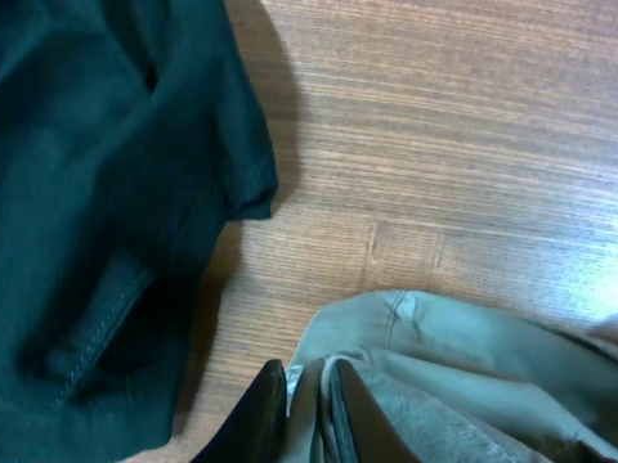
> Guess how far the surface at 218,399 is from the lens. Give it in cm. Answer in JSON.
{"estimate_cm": 22.6}
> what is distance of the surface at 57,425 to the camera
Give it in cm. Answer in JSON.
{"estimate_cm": 19.2}
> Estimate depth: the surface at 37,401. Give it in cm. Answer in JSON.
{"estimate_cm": 14.2}
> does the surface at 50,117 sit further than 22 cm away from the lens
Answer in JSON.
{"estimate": false}
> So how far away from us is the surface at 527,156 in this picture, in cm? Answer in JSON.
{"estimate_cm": 21.9}
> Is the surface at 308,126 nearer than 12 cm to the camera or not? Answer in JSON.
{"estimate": false}
